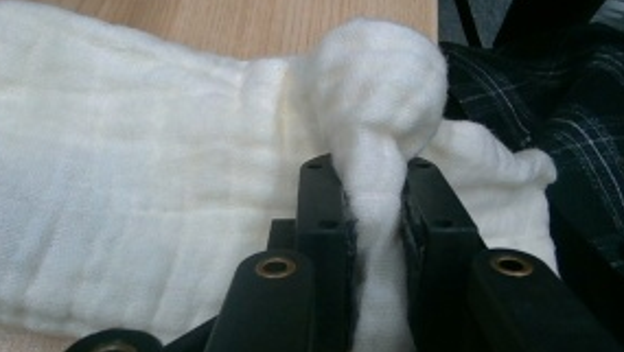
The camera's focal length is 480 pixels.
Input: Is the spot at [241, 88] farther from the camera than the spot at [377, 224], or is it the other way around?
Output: spot at [241, 88]
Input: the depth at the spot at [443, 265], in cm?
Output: 7.9
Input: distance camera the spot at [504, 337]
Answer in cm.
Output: 6.0
